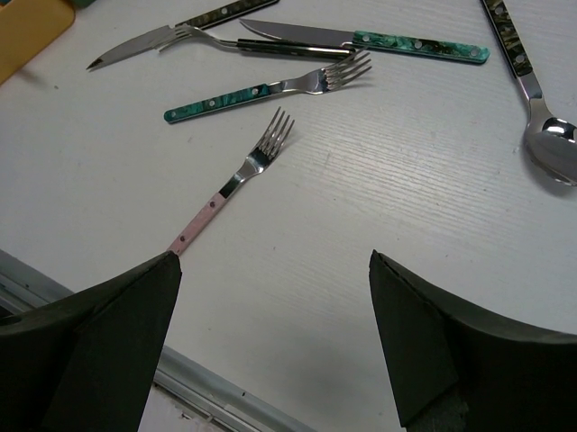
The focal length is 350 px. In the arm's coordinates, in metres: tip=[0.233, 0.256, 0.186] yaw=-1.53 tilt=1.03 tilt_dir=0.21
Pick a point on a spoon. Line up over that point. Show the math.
Spoon: pixel (550, 137)
Spot straight below the gripper: (336, 262)
Gap right in the picture ≈ 0.166 m
Gap up in the picture ≈ 0.093 m
Picture right, in the arm's axes = (cos(yaw), sin(yaw)) = (cos(-1.53), sin(-1.53)) = (0.041, -0.999)
Picture up, in the arm's axes = (-sin(yaw), cos(yaw)) = (0.999, 0.041)
Move = gap right * picture right + gap up * picture up = 0.166 * (0.041, -0.999) + 0.093 * (0.999, 0.041) = (0.100, -0.162) m
Goal = tip + move = (0.233, 0.256) + (0.100, -0.162) = (0.333, 0.094) m
Length of the move = sqrt(0.100^2 + (-0.162)^2) = 0.190 m
Lined up before the move (within 0.02 m)? 0.190 >= 0.02, so no
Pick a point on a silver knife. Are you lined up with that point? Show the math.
Silver knife: pixel (465, 53)
Spot straight below the gripper: (336, 262)
Gap right in the picture ≈ 0.113 m
Gap up in the picture ≈ 0.175 m
Picture right, in the arm's axes = (cos(yaw), sin(yaw)) = (cos(-1.53), sin(-1.53)) = (0.041, -0.999)
Picture up, in the arm's axes = (-sin(yaw), cos(yaw)) = (0.999, 0.041)
Move = gap right * picture right + gap up * picture up = 0.113 * (0.041, -0.999) + 0.175 * (0.999, 0.041) = (0.179, -0.106) m
Goal = tip + move = (0.233, 0.256) + (0.179, -0.106) = (0.412, 0.150) m
Length of the move = sqrt(0.179^2 + (-0.106)^2) = 0.208 m
Lined up (within 0.02 m)? 0.208 >= 0.02, so no
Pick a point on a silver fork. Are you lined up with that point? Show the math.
Silver fork: pixel (267, 148)
Spot straight below the gripper: (336, 262)
Gap right in the picture ≈ -0.064 m
Gap up in the picture ≈ 0.108 m
Picture right, in the arm's axes = (cos(yaw), sin(yaw)) = (cos(-1.53), sin(-1.53)) = (0.041, -0.999)
Picture up, in the arm's axes = (-sin(yaw), cos(yaw)) = (0.999, 0.041)
Move = gap right * picture right + gap up * picture up = -0.064 * (0.041, -0.999) + 0.108 * (0.999, 0.041) = (0.105, 0.068) m
Goal = tip + move = (0.233, 0.256) + (0.105, 0.068) = (0.338, 0.324) m
Length of the move = sqrt(0.105^2 + 0.068^2) = 0.125 m
Lined up (within 0.02 m)? 0.125 >= 0.02, so no
